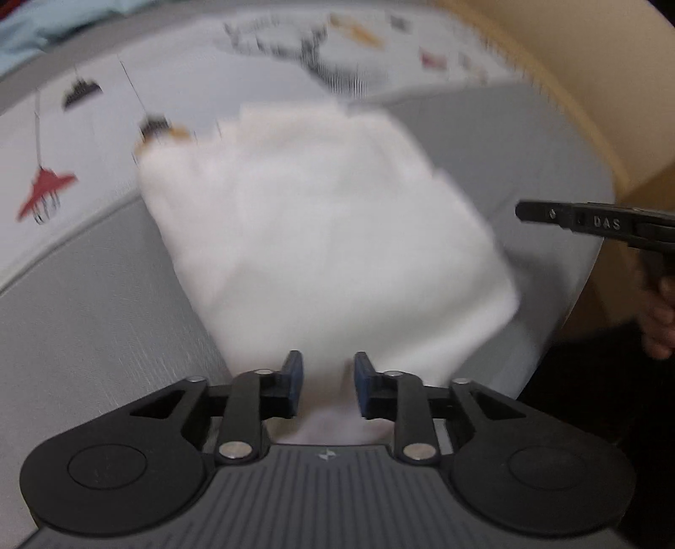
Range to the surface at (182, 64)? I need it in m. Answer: The depth is 0.296 m.
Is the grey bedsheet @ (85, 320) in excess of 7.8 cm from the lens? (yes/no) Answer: Yes
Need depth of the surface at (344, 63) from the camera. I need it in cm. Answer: Somewhere near 36.5 cm.
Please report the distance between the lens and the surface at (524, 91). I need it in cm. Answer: I'd say 54.4 cm.
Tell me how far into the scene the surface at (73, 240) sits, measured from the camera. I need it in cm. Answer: Estimated at 19.5 cm.
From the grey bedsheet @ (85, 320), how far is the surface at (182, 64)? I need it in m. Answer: The distance is about 0.328 m.
